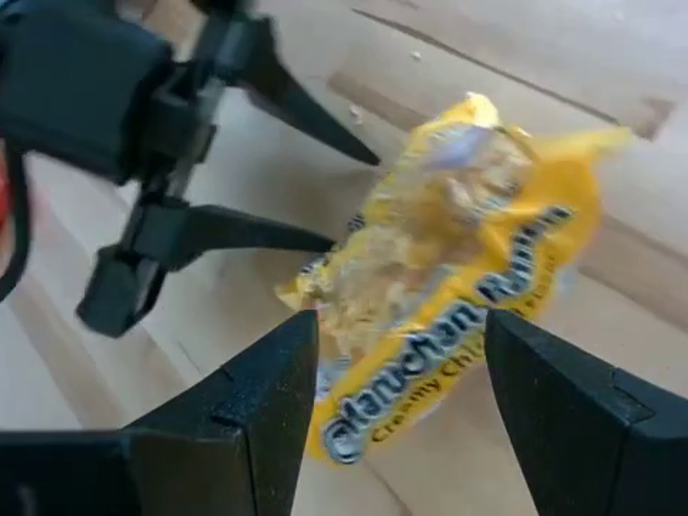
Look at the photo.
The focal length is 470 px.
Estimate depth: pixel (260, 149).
27.4 centimeters.
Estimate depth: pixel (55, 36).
16.3 centimeters.
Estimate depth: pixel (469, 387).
19.3 centimeters.
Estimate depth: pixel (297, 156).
26.0 centimeters.
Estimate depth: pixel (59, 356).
32.7 centimeters.
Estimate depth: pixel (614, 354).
16.9 centimeters.
